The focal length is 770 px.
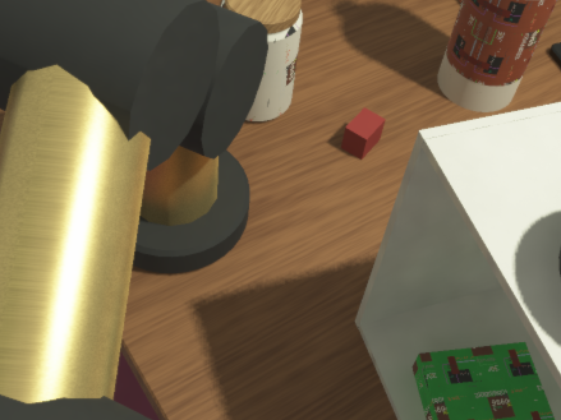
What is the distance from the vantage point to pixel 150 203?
25.68 inches

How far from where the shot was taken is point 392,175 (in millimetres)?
775

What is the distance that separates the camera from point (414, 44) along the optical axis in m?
0.90

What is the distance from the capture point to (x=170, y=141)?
480 millimetres

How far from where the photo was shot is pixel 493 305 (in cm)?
68.6

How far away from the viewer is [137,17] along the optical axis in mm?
409

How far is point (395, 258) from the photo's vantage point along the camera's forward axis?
58.6 cm

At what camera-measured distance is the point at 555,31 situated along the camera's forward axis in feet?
3.07

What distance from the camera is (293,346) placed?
654 mm
